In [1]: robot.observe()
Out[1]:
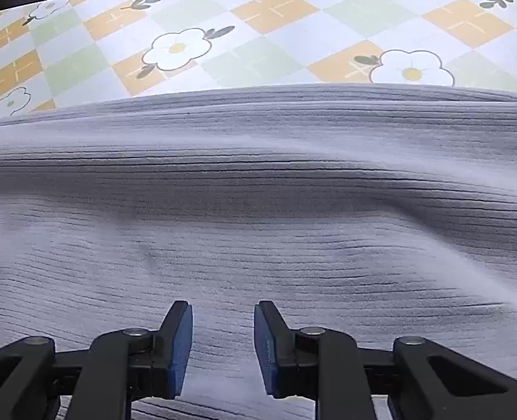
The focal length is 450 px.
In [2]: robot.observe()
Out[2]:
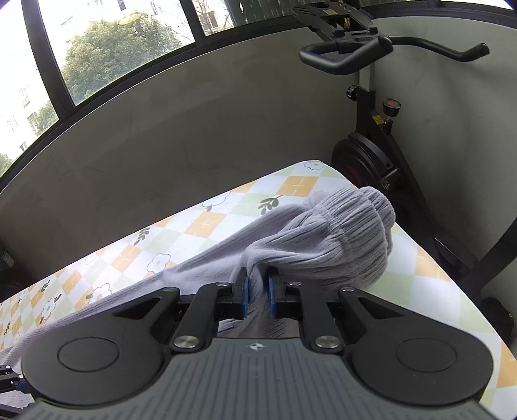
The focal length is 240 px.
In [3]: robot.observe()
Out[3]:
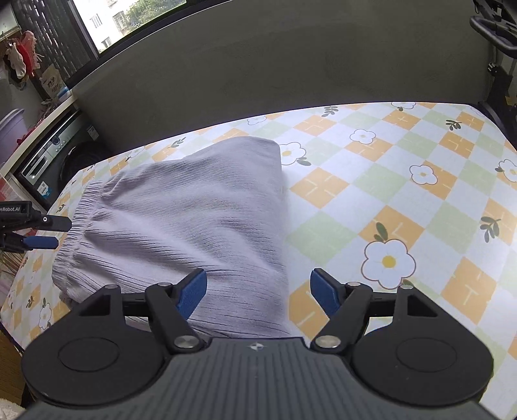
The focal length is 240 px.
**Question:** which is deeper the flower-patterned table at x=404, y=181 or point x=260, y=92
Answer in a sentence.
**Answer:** As for the flower-patterned table at x=404, y=181 and point x=260, y=92, the farther away is point x=260, y=92.

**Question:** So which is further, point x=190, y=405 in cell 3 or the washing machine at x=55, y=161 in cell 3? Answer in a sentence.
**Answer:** Of the pair point x=190, y=405 in cell 3 and the washing machine at x=55, y=161 in cell 3, the one farther out is the washing machine at x=55, y=161 in cell 3.

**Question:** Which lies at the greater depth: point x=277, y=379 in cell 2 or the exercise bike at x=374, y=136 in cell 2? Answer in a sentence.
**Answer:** Given point x=277, y=379 in cell 2 and the exercise bike at x=374, y=136 in cell 2, the farther one from the lens is the exercise bike at x=374, y=136 in cell 2.

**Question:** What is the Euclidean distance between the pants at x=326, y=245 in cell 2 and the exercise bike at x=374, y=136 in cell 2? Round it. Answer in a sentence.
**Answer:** The pants at x=326, y=245 in cell 2 and the exercise bike at x=374, y=136 in cell 2 are 27 inches apart.

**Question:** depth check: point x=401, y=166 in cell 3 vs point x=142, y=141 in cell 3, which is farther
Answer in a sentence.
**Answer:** Seen from the camera, of point x=401, y=166 in cell 3 and point x=142, y=141 in cell 3 the further one is point x=142, y=141 in cell 3.

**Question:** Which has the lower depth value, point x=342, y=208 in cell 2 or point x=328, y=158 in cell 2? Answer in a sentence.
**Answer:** Of point x=342, y=208 in cell 2 and point x=328, y=158 in cell 2, the one in front from the camera's view is point x=342, y=208 in cell 2.

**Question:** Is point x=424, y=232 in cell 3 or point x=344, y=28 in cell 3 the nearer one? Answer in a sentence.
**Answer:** Checking point x=424, y=232 in cell 3 against point x=344, y=28 in cell 3, the one with less depth is point x=424, y=232 in cell 3.

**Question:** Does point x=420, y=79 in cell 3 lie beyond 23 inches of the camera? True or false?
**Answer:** true

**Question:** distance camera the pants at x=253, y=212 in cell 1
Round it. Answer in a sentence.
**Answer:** From where the picture was taken, the pants at x=253, y=212 in cell 1 is about 8 inches away.

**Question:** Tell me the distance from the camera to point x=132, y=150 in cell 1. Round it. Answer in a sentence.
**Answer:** The estimated depth of point x=132, y=150 in cell 1 from the camera is 9 inches.

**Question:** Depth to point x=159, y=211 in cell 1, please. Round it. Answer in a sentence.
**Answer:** Judging by eye, point x=159, y=211 in cell 1 is 9 inches from the camera.

